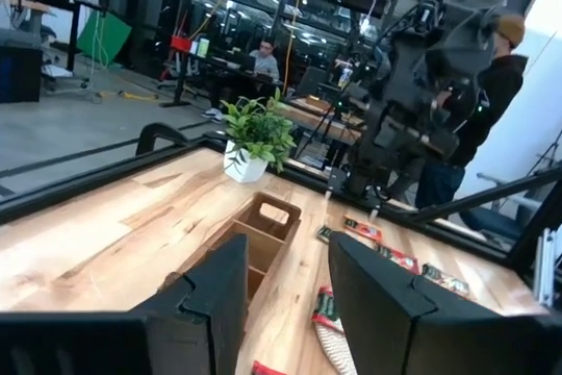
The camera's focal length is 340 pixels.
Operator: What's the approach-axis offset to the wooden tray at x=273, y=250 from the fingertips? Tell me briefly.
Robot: 257 millimeters in the pointing direction.
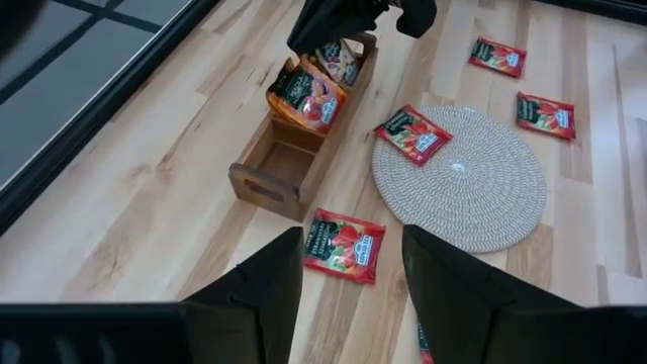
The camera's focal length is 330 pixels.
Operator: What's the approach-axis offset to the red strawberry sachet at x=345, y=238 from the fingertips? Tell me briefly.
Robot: 200 millimeters in the pointing direction.
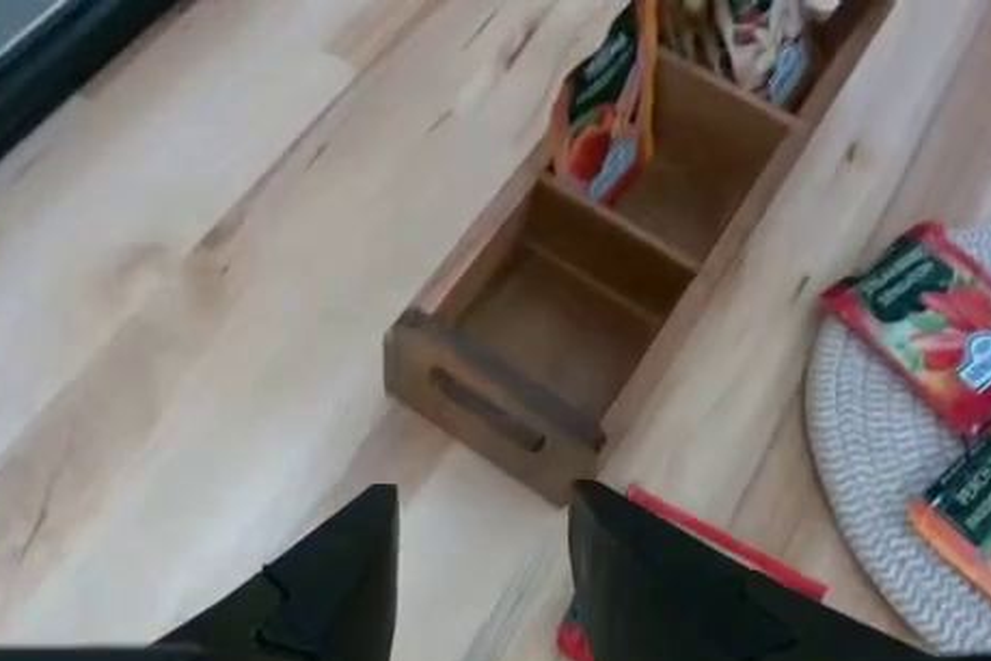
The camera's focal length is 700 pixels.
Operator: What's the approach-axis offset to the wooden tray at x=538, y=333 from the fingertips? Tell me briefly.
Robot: 161 millimeters in the pointing direction.
